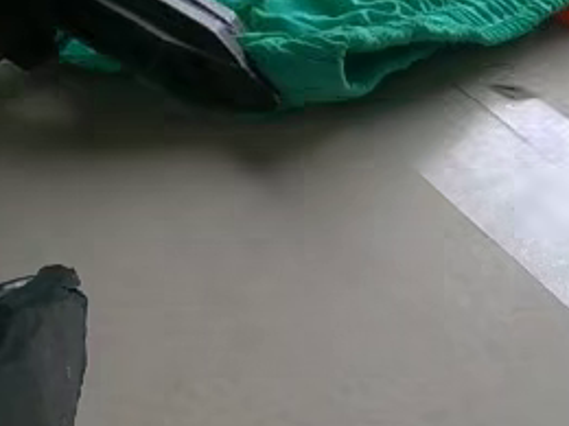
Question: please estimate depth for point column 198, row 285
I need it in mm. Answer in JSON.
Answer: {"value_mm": 219}

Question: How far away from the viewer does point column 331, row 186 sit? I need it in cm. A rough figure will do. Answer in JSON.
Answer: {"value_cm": 24}

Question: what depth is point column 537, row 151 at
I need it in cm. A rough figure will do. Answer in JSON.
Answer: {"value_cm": 25}

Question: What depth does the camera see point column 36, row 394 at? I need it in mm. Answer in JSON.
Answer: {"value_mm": 83}

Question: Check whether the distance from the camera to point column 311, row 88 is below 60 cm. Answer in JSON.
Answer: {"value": true}

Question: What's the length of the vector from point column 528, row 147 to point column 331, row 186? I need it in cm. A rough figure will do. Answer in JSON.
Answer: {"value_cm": 6}

